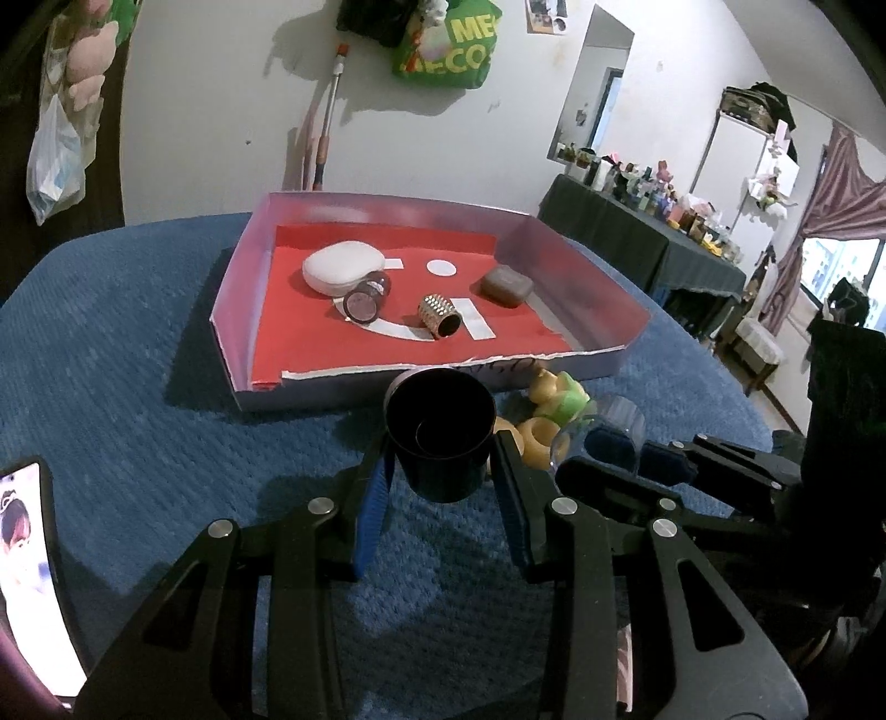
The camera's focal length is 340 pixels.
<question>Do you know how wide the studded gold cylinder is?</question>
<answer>approximately 1.0 inches</answer>
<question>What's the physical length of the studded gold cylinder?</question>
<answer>approximately 1.5 inches</answer>
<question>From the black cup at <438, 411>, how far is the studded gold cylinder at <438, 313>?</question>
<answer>approximately 5.6 inches</answer>
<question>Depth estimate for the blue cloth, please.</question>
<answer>approximately 5.4 inches</answer>
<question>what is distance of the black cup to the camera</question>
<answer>approximately 5.2 inches</answer>
